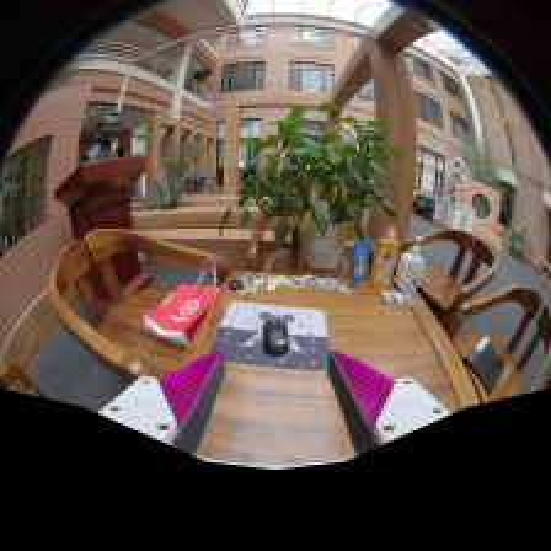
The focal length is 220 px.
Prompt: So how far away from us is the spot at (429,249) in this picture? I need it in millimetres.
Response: 2903

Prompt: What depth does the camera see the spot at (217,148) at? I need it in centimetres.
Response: 694.6

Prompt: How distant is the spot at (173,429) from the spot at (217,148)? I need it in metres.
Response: 8.692

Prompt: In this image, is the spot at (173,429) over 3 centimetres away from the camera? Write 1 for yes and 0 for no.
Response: 1

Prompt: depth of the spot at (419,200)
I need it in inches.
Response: 217.6

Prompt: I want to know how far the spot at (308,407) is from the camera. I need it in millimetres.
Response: 319

